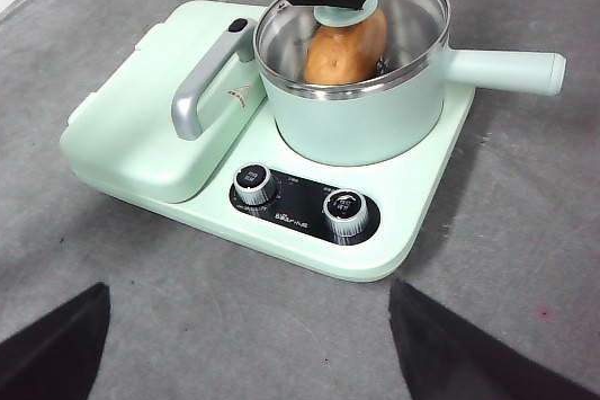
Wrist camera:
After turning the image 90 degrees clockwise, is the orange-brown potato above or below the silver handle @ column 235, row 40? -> below
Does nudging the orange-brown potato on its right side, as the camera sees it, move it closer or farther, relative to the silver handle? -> closer
